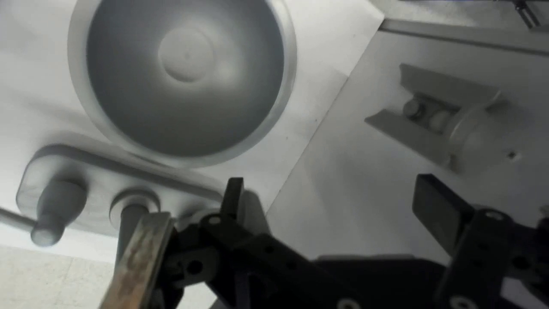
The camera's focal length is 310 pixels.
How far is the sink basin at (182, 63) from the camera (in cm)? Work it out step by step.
Physical size ~ 16.5 cm
Edge pixels: (73, 83), (293, 83)
Size in pixels = 293 - 73 = 220 px
Depth = focal length * physical size / size in pixels = 310 * 16.5 / 220 = 23.2 cm
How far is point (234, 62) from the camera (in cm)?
26.5
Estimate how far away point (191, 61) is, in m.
0.258
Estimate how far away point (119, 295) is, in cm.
8.1
